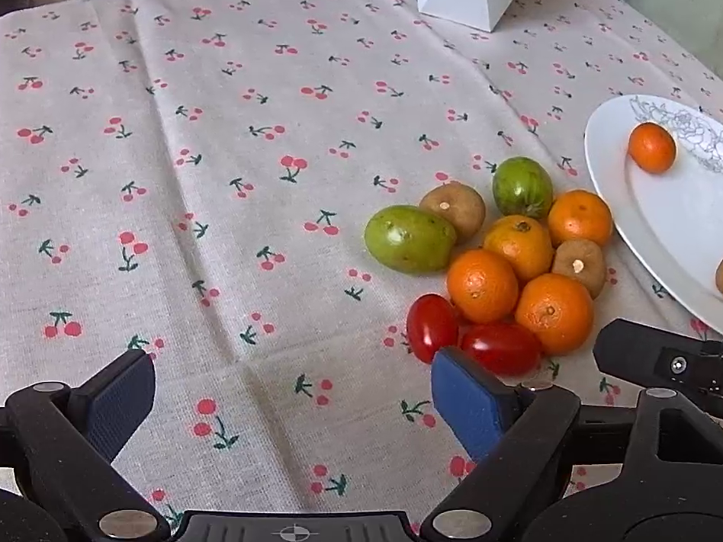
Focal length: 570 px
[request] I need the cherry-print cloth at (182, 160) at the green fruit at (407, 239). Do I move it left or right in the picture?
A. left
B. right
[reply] B
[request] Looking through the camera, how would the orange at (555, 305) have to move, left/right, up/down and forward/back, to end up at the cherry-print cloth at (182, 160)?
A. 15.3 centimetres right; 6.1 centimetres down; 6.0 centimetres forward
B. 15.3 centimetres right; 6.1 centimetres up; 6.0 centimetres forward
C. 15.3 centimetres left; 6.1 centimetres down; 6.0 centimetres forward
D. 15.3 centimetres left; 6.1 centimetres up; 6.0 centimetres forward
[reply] D
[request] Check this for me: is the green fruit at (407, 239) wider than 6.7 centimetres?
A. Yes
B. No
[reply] B
